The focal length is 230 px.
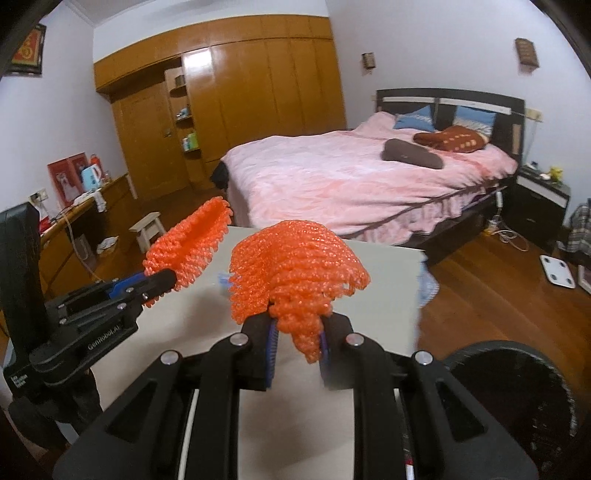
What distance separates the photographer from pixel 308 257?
111 mm

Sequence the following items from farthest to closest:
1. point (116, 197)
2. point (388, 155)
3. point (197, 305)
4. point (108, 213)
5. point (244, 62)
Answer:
point (244, 62) → point (116, 197) → point (108, 213) → point (388, 155) → point (197, 305)

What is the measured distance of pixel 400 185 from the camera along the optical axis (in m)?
0.778

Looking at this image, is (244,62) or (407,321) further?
(244,62)

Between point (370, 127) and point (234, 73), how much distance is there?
1910 millimetres

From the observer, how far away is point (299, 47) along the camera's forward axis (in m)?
2.387

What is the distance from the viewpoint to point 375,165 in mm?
890

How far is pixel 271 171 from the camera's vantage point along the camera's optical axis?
33.43 inches

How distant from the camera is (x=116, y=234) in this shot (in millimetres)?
1394

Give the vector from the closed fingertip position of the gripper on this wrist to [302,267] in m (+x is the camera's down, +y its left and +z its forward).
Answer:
(-0.025, -0.002, -0.023)

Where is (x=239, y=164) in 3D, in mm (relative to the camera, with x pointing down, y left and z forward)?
(-445, 324, 1210)

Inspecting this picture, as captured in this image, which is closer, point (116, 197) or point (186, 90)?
point (116, 197)

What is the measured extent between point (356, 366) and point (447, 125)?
2.335 metres

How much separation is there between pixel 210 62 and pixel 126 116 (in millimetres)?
1555

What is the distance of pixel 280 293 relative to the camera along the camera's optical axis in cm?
9.8

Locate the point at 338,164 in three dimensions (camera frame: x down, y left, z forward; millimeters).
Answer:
(-335, -183, 933)

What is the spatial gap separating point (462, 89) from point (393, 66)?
0.985 m

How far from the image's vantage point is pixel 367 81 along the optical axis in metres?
2.402

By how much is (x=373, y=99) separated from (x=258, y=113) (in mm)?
1596

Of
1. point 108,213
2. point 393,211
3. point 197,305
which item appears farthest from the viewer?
point 108,213

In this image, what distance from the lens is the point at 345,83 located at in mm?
2810

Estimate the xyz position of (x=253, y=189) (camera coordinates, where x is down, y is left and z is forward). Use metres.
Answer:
(-0.186, 0.153, 0.779)

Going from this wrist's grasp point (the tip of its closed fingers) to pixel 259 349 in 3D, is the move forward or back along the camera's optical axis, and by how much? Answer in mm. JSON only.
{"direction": "back", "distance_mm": 55}

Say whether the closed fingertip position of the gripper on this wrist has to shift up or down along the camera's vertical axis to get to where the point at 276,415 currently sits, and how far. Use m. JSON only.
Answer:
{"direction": "down", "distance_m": 0.167}

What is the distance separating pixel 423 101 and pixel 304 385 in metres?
2.600

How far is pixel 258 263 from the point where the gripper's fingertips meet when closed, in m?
0.034

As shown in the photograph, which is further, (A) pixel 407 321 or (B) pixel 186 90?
(B) pixel 186 90
